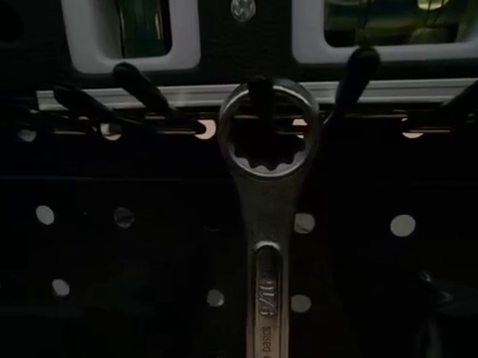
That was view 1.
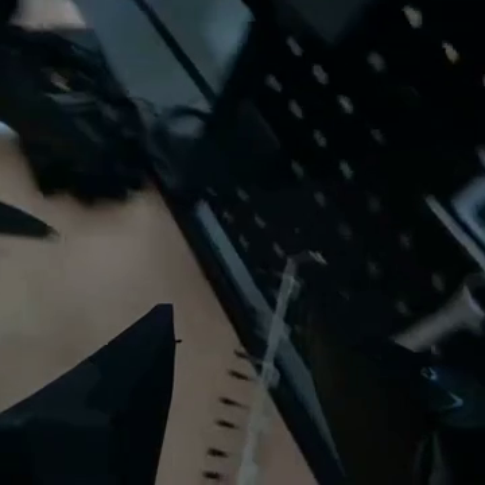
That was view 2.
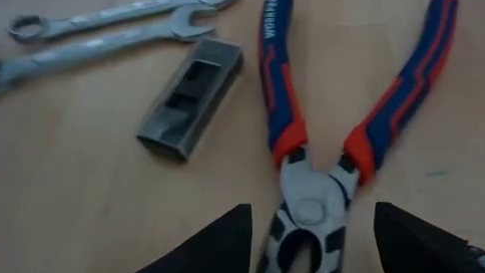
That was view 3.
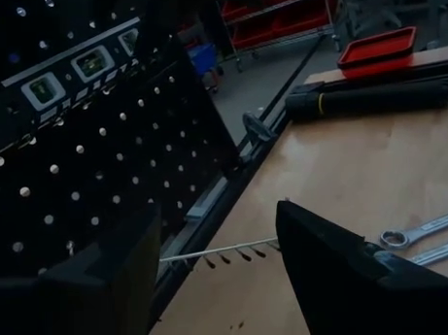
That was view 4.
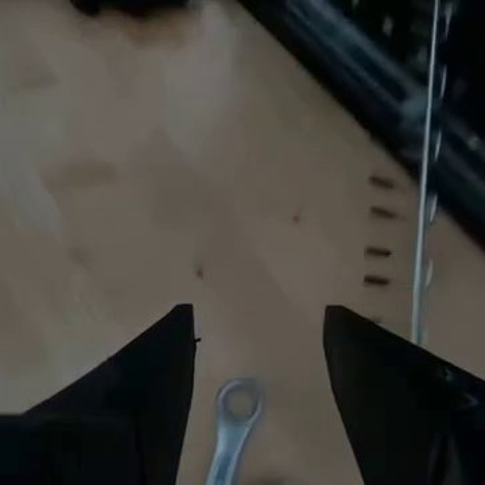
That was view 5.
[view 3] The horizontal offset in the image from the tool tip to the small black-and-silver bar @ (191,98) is 5.2cm left.
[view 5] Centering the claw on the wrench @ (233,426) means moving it 0.2cm left and 10.3cm down.
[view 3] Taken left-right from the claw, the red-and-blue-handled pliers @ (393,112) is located 3.6cm right.
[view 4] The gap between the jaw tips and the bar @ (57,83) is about 22.1cm.
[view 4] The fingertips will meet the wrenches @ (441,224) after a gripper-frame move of 21.1cm right, 9.2cm down and 14.8cm forward.
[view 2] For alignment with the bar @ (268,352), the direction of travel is right.
